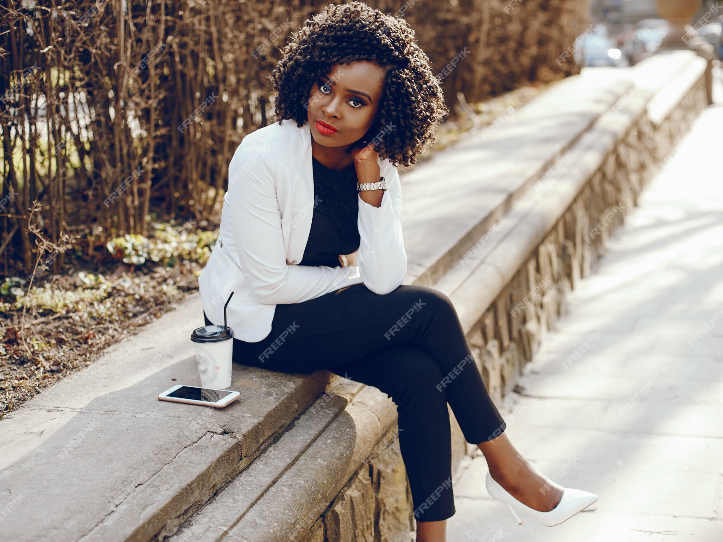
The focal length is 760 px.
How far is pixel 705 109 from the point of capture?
11220 mm

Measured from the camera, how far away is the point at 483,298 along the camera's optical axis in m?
3.29

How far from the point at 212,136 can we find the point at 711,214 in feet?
13.8

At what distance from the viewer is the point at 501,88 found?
329 inches

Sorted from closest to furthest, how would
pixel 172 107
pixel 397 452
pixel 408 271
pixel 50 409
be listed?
pixel 50 409, pixel 397 452, pixel 408 271, pixel 172 107

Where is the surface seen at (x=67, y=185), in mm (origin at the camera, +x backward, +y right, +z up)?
(-3616, -1411, 412)

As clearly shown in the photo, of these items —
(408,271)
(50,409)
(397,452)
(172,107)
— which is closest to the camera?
(50,409)

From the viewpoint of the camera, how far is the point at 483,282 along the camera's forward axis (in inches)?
133

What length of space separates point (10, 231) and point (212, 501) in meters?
1.75

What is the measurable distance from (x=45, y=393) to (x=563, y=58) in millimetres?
8351

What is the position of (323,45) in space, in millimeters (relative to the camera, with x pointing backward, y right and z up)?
(-2279, -113, 680)

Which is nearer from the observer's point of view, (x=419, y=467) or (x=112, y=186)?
(x=419, y=467)

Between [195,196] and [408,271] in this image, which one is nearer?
[408,271]

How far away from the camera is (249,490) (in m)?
1.90

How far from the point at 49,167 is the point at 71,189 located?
571mm

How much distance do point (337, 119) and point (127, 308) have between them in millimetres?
1307

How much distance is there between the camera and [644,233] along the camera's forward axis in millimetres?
6116

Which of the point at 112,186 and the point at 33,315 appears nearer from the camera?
the point at 33,315

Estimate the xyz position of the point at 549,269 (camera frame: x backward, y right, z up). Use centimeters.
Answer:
(-450, 112, 1)

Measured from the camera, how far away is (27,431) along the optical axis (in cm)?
203

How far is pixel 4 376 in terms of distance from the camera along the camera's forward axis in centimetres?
240

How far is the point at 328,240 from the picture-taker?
2442 mm

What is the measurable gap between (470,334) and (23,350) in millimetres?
1760
